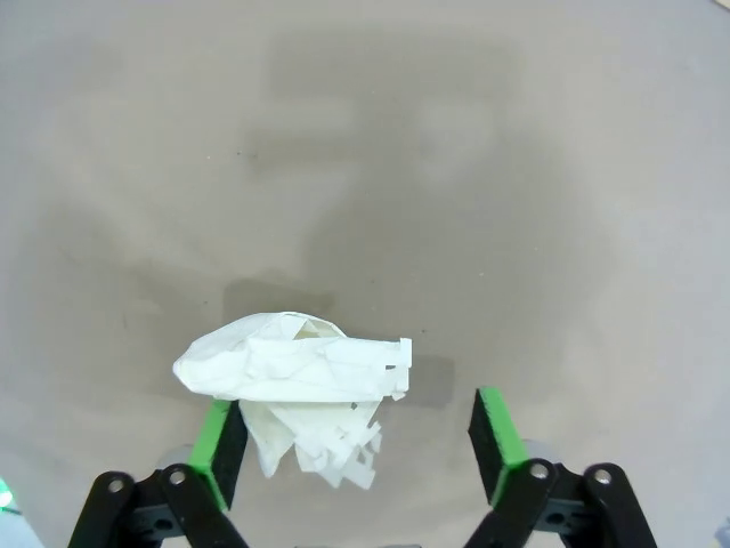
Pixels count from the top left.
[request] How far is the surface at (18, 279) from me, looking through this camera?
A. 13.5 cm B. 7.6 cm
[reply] A
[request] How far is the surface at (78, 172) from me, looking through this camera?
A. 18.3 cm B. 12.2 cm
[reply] B
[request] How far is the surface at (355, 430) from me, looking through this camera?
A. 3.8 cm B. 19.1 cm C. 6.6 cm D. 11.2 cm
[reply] D
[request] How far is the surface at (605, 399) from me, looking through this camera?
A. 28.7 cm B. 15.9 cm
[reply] B
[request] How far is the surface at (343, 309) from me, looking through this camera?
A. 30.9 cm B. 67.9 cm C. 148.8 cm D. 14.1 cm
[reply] D
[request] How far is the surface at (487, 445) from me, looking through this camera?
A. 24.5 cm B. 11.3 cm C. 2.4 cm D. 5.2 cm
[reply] B
